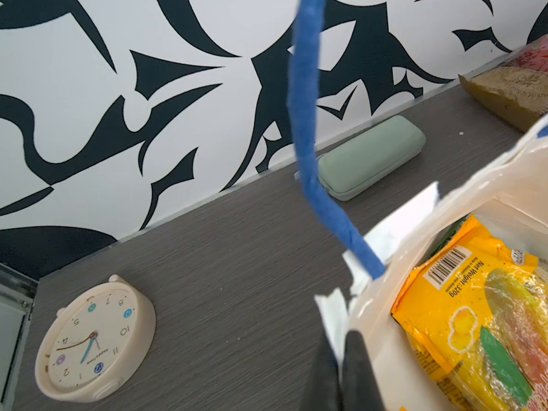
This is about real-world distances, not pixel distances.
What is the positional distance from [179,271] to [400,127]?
396 mm

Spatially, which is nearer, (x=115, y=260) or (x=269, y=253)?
(x=269, y=253)

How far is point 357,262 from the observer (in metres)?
0.09

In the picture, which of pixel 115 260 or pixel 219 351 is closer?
pixel 219 351

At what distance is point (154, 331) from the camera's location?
1.538 ft

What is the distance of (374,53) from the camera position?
0.50m

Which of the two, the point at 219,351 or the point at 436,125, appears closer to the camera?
the point at 219,351

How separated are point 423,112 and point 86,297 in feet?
1.91

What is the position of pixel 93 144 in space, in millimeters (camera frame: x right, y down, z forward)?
(-247, -85, 502)

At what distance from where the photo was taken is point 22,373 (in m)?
0.51

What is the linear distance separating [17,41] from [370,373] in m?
0.49

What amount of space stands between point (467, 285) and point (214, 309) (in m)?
0.32

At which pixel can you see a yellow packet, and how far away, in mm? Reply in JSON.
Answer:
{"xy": [520, 342], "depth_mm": 245}

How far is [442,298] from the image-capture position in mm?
289

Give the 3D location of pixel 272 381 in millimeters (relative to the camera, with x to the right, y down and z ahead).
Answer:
(4, 182, 383)

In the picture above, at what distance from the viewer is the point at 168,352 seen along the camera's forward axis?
0.45 meters

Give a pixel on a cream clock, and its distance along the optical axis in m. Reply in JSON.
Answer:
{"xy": [96, 342], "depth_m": 0.459}

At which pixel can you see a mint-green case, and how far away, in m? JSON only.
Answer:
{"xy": [372, 155], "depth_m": 0.461}

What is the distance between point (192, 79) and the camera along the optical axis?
47.1 cm

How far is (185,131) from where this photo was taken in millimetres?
522
